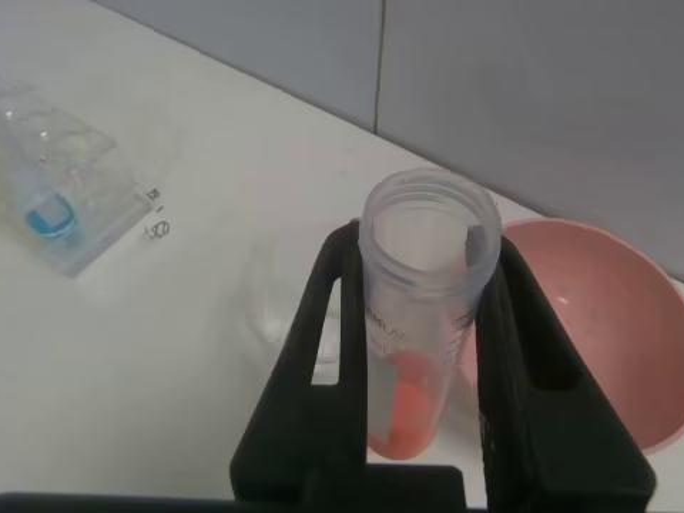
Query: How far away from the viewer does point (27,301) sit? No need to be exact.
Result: Around 14 inches.
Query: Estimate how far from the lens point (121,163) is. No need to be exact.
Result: Around 16 inches.
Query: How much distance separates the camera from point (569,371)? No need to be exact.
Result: Around 3 inches.
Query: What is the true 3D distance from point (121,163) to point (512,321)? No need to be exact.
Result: Around 15 inches.
